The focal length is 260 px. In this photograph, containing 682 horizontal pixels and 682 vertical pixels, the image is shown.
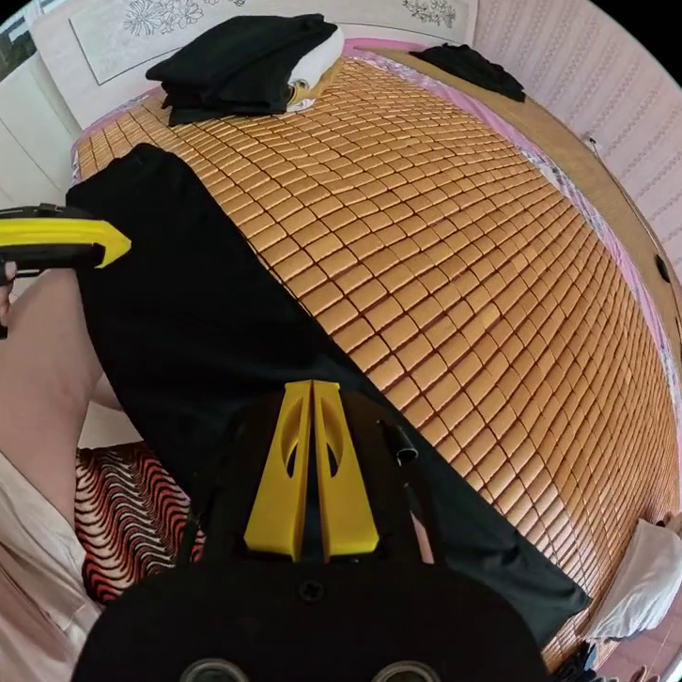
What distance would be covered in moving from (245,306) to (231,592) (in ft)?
0.762

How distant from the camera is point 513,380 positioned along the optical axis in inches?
10.74

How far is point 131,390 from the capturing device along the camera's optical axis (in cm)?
20.3

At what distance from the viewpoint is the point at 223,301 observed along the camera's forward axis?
0.236m

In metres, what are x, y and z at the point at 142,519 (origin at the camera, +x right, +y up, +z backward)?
(-0.247, -0.214, -0.214)

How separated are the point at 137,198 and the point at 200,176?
0.093 metres

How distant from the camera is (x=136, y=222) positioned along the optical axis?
0.256m

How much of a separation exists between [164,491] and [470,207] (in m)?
0.605

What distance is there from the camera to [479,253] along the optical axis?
0.325 meters

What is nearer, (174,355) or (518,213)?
(174,355)

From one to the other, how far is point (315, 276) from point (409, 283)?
0.102 meters

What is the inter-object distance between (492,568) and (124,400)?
436 millimetres

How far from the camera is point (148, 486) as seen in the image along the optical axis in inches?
10.12

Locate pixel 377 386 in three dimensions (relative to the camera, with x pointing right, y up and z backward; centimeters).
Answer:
(3.4, -4.2, -24.3)

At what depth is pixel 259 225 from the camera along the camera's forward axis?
0.930ft

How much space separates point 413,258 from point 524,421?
22.8 cm

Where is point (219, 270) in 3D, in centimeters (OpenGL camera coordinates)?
(-12.0, 7.5, -24.5)

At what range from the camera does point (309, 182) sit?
0.317 metres

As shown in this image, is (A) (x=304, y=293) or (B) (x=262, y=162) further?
(B) (x=262, y=162)

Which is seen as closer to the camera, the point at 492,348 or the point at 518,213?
the point at 492,348

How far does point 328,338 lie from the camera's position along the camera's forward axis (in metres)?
0.248
